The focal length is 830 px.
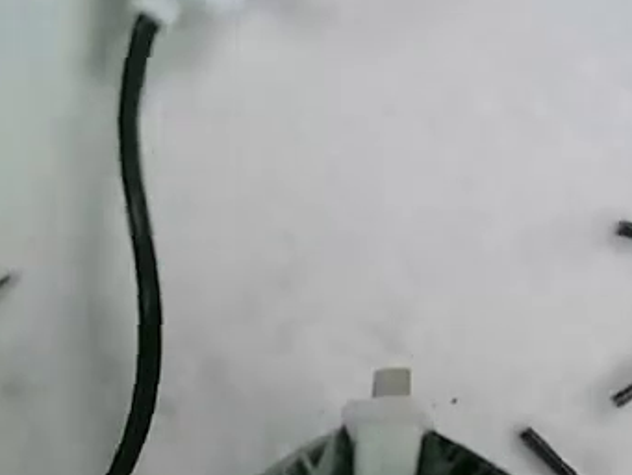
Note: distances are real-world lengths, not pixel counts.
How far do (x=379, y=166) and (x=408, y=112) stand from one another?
0.017m

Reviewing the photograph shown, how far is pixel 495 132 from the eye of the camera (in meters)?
0.217

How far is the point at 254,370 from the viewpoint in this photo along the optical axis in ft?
0.664

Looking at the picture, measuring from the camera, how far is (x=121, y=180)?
0.196 metres

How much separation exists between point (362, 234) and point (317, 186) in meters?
0.017

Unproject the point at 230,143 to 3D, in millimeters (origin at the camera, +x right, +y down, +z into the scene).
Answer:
(-21, -23, 216)

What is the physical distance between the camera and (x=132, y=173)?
195 mm

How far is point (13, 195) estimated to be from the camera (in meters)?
0.213

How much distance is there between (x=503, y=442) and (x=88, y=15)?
14.9 centimetres

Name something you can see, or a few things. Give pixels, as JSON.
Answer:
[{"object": "held plug", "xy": [390, 405]}]

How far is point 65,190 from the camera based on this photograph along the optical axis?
21.3 cm

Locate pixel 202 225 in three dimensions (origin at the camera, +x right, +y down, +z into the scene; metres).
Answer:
(-0.028, -0.003, 0.211)

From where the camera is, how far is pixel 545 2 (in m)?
0.226

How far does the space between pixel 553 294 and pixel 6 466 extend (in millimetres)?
136

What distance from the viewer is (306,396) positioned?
20.1 centimetres
